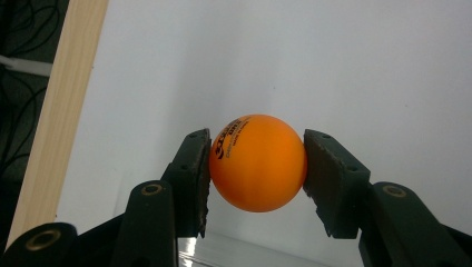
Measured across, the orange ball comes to 3.3 cm.
